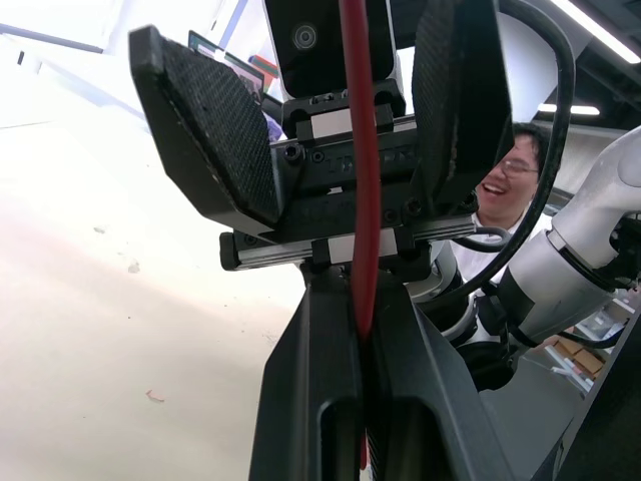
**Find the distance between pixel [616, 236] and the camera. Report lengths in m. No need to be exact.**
About 0.24 m.

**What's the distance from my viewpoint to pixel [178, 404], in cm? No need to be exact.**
About 23 cm.

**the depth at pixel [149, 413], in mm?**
About 212 mm.

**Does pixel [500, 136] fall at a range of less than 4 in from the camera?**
Yes.

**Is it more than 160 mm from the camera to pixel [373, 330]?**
No.

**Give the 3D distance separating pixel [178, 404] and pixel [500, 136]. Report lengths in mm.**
About 227 mm.

